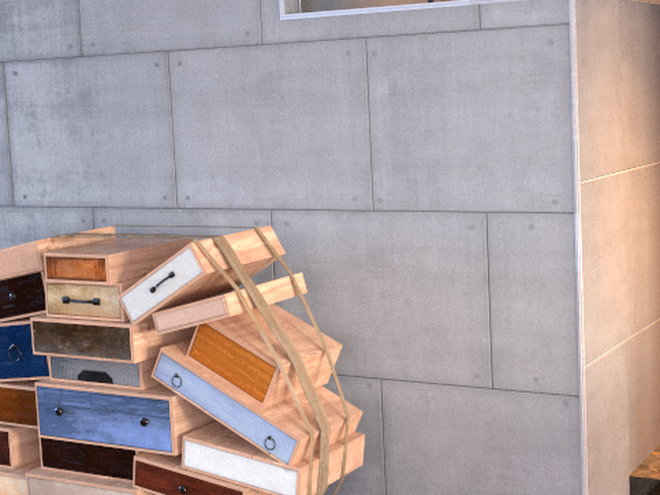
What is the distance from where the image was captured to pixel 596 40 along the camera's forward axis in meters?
4.59

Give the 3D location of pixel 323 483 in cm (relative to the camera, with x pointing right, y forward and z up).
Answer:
(-2, 450, -87)

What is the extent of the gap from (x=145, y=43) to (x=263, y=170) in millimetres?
825

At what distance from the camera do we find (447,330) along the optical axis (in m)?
4.80

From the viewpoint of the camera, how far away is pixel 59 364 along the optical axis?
4962 mm

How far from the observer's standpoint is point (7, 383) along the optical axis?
17.0 feet

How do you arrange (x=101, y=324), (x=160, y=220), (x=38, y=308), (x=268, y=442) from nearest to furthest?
1. (x=268, y=442)
2. (x=101, y=324)
3. (x=38, y=308)
4. (x=160, y=220)

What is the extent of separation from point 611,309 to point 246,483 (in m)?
1.59

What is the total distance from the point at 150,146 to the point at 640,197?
7.11ft

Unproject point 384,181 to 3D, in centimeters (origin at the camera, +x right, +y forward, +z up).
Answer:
(22, 486, 27)

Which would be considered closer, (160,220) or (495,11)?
(495,11)

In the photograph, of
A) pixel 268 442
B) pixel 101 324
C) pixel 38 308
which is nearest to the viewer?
pixel 268 442

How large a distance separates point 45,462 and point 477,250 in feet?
6.53

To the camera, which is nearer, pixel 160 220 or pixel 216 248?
pixel 216 248

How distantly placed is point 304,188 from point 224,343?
0.86 meters

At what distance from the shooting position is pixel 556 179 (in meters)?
4.48

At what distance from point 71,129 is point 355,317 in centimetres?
170

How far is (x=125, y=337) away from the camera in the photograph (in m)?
4.64

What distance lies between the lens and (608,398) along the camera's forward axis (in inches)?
189

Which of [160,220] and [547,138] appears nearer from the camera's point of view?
[547,138]

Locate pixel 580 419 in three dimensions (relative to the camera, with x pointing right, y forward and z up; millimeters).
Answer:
(946, 4553, -648)

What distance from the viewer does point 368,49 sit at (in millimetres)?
4816

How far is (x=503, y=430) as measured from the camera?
4730mm
